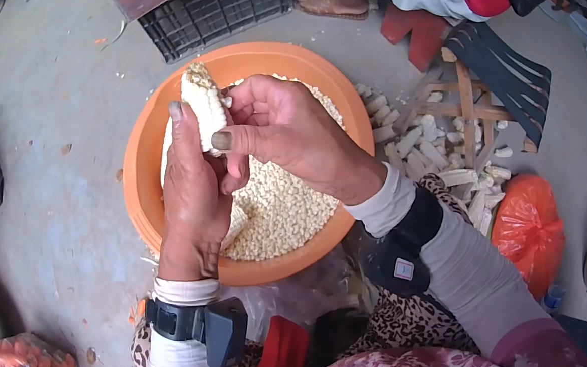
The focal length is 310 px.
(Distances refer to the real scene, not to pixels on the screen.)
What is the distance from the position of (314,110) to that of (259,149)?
0.05 meters

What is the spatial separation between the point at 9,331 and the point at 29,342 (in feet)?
0.71

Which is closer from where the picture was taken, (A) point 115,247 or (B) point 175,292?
(B) point 175,292

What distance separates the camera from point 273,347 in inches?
16.82

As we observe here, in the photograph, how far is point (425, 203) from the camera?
0.24 meters

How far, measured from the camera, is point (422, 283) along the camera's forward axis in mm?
249

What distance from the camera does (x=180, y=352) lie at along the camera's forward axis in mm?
237

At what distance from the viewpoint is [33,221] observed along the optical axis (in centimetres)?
75.1

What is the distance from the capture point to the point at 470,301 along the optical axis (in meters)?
0.26

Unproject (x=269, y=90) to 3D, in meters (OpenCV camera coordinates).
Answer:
(-0.018, -0.074, 0.238)

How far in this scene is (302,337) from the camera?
529 millimetres

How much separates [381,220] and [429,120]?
57.6 centimetres

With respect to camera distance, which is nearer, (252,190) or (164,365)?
(164,365)

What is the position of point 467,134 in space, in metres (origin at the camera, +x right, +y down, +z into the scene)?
(0.410, -0.120, 0.635)

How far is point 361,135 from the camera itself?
0.59m

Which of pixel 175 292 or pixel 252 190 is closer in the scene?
pixel 175 292

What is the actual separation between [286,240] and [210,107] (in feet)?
1.46

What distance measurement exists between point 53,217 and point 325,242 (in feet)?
2.72

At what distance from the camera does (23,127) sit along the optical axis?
0.82 meters

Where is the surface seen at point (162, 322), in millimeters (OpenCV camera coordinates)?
(-113, 122, 234)

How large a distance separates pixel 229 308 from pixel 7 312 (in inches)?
44.08
